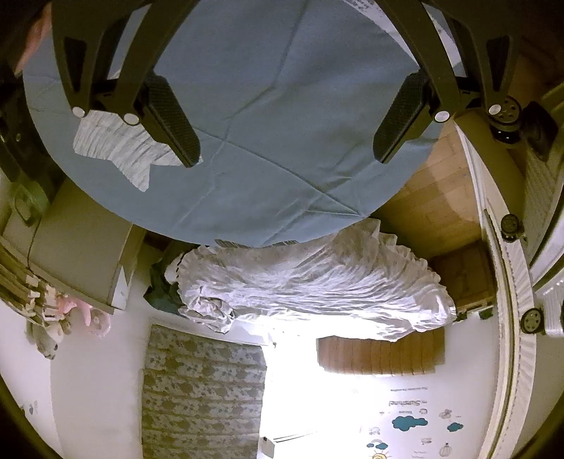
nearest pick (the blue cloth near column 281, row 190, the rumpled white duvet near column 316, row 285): the blue cloth
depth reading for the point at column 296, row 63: 127 mm
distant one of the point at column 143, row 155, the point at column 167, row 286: the point at column 167, row 286
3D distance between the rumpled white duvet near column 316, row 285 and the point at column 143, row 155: 662 mm
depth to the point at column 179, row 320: 1542 mm
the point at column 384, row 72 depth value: 120 mm
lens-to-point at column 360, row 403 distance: 1712 mm
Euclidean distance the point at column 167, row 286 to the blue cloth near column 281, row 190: 1352 mm
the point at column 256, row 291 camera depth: 1068 mm
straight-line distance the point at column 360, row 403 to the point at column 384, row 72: 2783 mm
